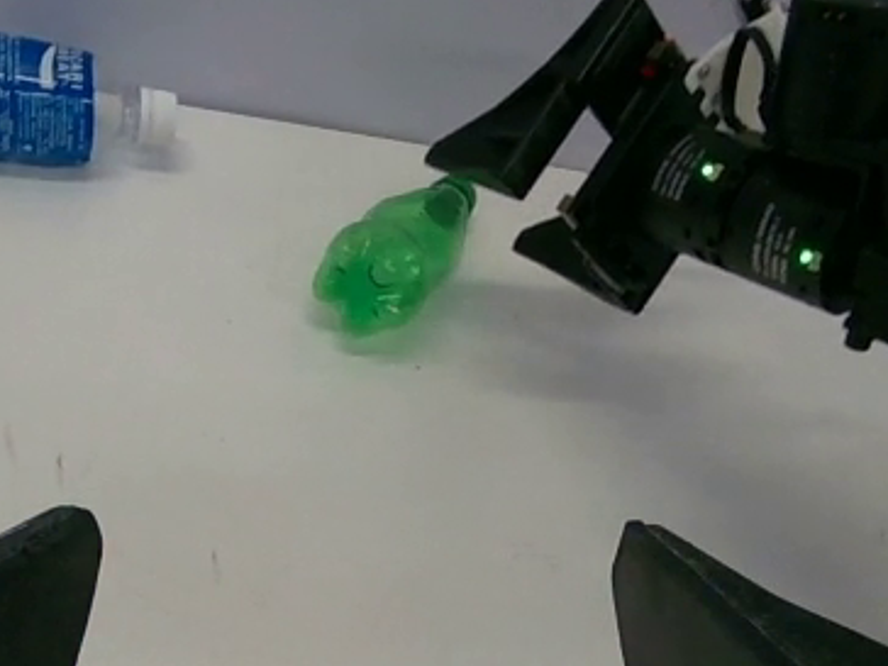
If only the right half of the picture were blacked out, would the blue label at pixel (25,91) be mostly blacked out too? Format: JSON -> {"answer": "no"}
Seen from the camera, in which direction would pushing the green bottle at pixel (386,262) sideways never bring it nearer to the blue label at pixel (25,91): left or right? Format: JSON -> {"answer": "right"}
